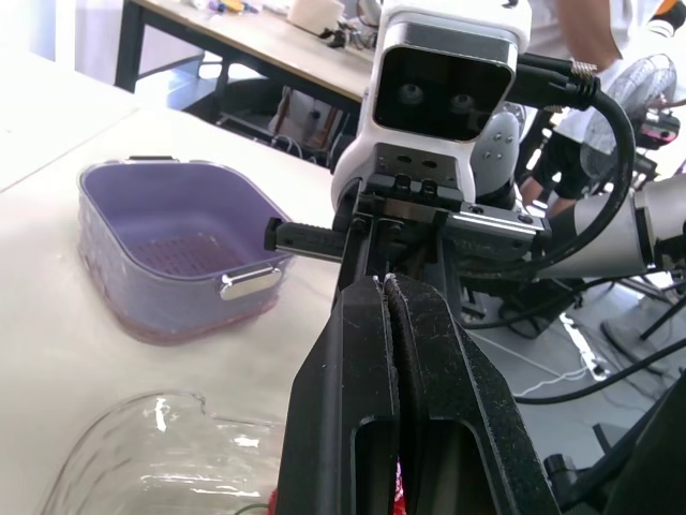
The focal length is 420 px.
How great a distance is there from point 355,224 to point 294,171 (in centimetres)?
51.4

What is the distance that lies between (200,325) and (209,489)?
116 millimetres

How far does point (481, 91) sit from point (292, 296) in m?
0.307

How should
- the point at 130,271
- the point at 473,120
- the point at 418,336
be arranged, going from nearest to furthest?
1. the point at 418,336
2. the point at 473,120
3. the point at 130,271

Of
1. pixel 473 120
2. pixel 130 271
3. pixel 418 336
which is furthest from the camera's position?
pixel 130 271

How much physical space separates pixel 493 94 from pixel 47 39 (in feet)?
4.062

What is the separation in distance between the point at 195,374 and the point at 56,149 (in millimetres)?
318

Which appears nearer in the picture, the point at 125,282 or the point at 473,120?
the point at 473,120

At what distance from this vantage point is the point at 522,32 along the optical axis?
0.123 m

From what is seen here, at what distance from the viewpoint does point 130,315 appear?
0.286m

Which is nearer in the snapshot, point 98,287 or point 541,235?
point 541,235

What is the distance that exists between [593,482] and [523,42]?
0.537 m

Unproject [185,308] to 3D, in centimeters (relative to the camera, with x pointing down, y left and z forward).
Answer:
(3.6, 10.9, 29.0)

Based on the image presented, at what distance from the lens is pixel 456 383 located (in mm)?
60

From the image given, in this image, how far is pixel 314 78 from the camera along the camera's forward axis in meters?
1.120

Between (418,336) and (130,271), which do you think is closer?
(418,336)

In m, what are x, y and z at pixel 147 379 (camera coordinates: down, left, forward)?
(0.082, 0.132, 0.282)

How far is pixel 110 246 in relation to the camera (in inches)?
10.75

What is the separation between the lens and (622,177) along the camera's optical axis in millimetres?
164

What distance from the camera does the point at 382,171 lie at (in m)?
0.155

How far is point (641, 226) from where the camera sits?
283 mm

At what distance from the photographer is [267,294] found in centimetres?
35.1

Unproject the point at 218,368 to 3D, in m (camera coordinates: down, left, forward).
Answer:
(0.083, 0.093, 0.311)
